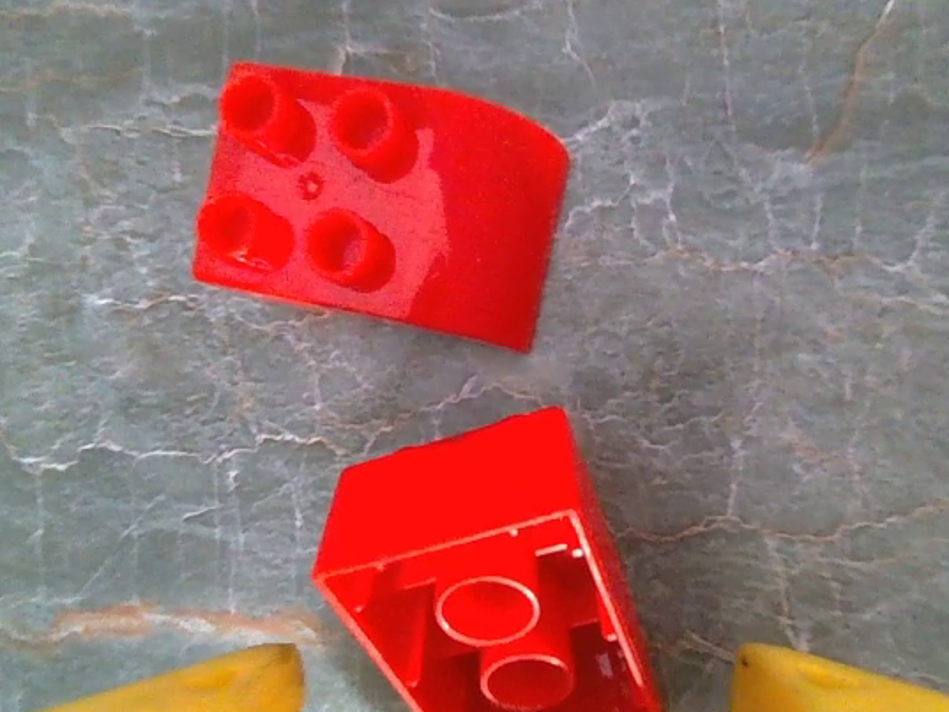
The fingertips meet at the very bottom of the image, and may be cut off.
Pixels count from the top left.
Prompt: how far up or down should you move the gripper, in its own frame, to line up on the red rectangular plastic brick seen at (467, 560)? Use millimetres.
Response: up: 20 millimeters

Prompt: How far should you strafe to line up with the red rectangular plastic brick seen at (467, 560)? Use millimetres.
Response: left: 6 millimeters

